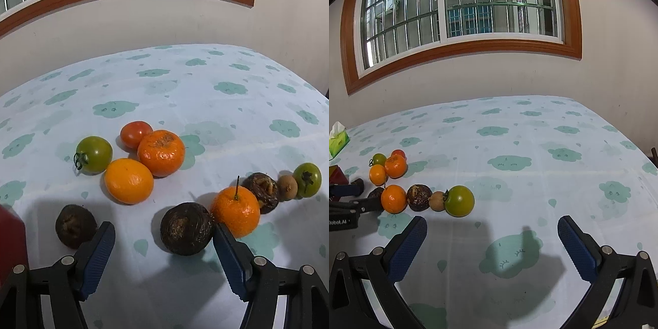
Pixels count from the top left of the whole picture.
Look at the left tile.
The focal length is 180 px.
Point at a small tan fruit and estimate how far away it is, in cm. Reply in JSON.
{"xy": [287, 187], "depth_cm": 13.9}
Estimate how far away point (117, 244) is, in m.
0.133
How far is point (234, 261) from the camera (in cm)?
7.7
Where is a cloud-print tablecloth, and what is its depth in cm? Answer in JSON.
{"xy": [192, 102], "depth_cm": 24.5}
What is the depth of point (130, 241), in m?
0.134
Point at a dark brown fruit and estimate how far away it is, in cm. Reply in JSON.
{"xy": [186, 228], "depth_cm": 11.4}
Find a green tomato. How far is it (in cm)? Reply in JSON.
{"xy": [308, 180], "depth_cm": 13.3}
